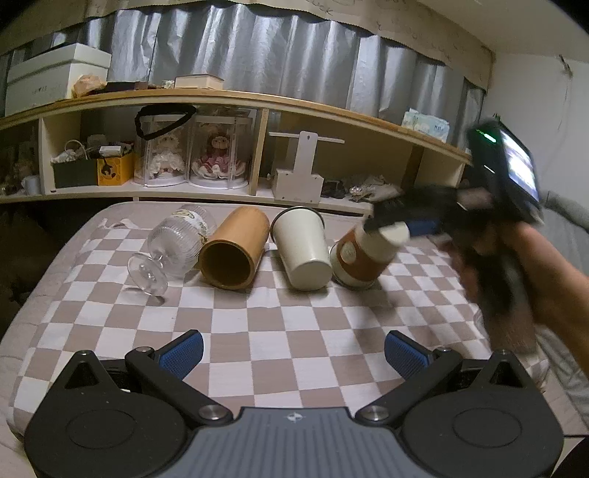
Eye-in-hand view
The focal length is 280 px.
the spot at pixel 432,148 distance to camera = 76 cm
straight-line distance the spot at pixel 432,148 to the spot at pixel 158,392 = 95 cm
est. distance the spot at pixel 259,324 to the spot at pixel 469,259 = 22 cm
